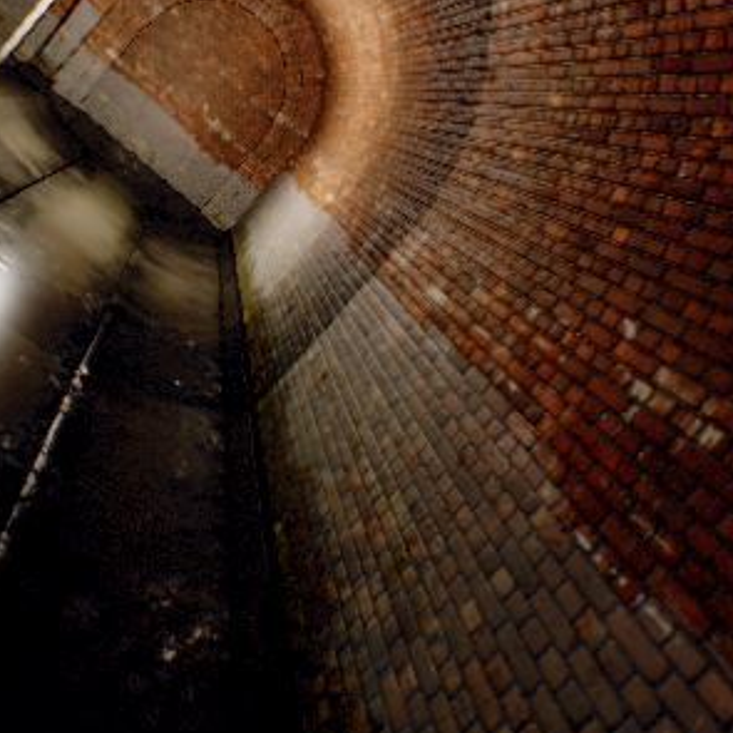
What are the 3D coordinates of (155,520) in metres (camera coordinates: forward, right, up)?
(5.22, -1.38, -0.97)

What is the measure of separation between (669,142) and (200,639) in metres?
3.37

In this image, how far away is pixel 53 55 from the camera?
13411mm

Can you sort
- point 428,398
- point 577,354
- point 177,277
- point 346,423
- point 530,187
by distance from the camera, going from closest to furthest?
1. point 577,354
2. point 428,398
3. point 530,187
4. point 346,423
5. point 177,277

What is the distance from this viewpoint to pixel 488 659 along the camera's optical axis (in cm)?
331

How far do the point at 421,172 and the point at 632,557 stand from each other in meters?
4.98

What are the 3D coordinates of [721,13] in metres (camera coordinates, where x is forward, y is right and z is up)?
(3.47, 1.48, 1.51)

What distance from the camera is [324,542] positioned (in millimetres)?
4770

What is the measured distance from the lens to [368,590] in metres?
4.16

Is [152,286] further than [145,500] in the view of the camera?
Yes

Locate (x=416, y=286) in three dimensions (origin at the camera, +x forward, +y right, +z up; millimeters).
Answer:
(6033, 333, 614)

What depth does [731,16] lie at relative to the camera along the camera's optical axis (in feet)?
11.2

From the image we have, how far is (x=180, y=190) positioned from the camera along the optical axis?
15.4 metres

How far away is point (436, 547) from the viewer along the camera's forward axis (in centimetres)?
396

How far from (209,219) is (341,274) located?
333 inches

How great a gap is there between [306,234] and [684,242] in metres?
6.76

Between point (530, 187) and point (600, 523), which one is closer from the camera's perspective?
point (600, 523)

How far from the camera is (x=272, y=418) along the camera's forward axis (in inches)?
264

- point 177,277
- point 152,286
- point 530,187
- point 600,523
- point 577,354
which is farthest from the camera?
point 177,277

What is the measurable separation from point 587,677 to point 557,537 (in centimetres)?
57

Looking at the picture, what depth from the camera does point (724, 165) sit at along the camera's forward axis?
11.5 feet

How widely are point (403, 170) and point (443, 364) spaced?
356cm

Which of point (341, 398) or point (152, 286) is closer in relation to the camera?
point (341, 398)
